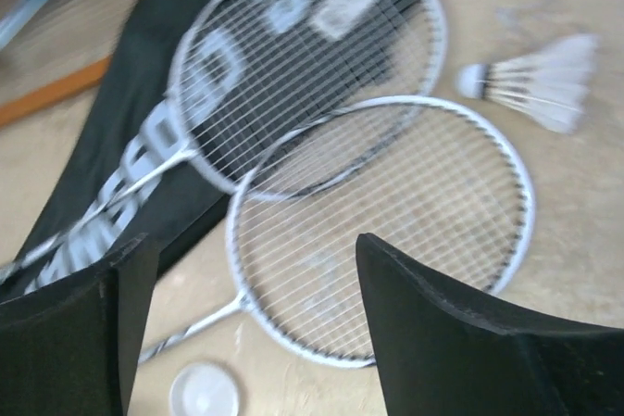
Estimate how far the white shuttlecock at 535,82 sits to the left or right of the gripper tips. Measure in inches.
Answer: 7.8 in to the right.
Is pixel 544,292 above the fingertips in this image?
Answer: No.
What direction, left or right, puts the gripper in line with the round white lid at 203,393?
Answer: It's left for the round white lid at 203,393.
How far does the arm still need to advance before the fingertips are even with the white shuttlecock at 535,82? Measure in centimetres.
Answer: Roughly 16.3 cm ahead of the tips.
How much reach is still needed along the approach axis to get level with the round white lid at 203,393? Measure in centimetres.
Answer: About 0.8 cm, forward only.
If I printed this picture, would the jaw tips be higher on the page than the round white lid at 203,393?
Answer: Yes.
